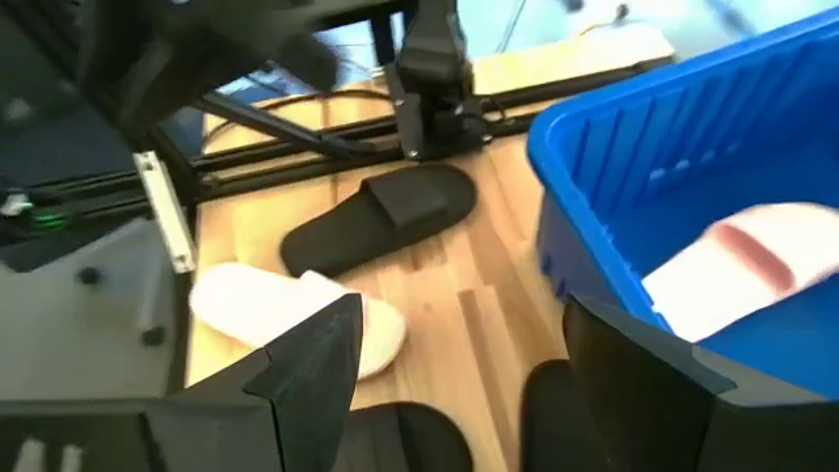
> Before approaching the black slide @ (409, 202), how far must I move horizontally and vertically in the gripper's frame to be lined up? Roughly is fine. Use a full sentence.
To line the gripper up with the black slide @ (409, 202) in its own frame, it should move 3 cm left and 8 cm down.
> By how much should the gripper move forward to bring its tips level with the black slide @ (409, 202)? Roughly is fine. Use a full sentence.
The gripper's remaining advance to be level with the black slide @ (409, 202) is 40 cm.
